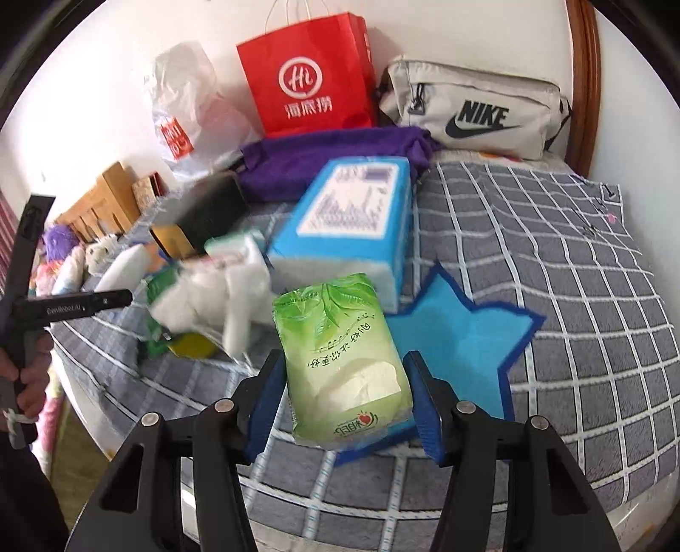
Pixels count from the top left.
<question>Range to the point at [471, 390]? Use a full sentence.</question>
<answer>The point at [471, 390] is at a depth of 141 mm.</answer>
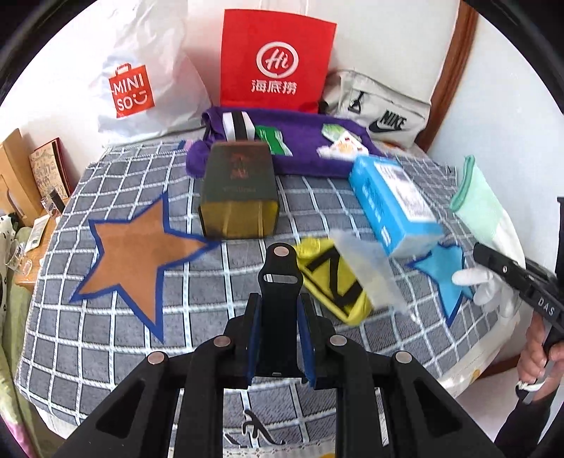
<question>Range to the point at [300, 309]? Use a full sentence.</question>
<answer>The point at [300, 309] is at a depth of 110 mm.</answer>
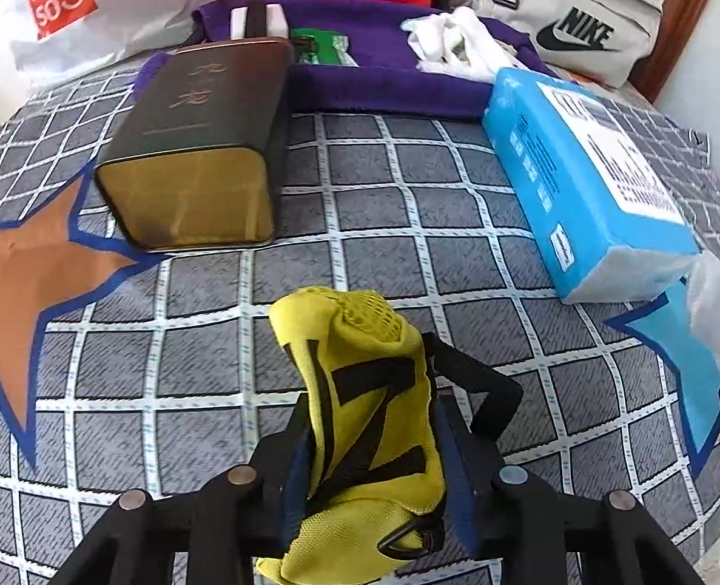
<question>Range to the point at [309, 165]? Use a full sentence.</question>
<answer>The point at [309, 165] is at a depth of 210 mm.</answer>
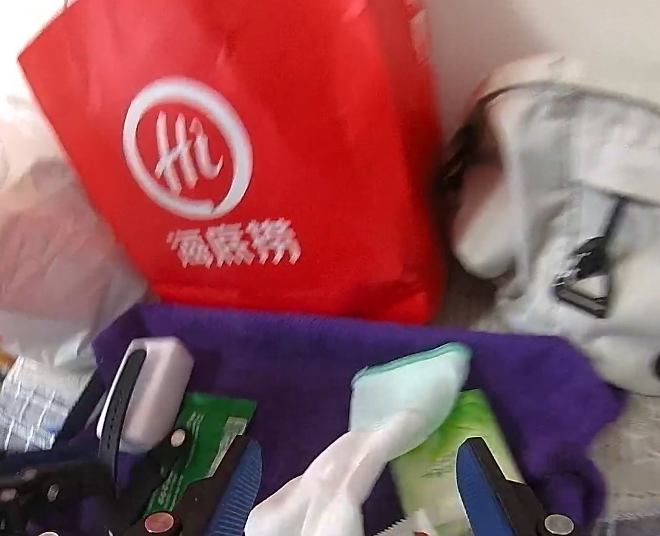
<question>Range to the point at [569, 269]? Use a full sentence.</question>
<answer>The point at [569, 269] is at a depth of 178 mm.</answer>
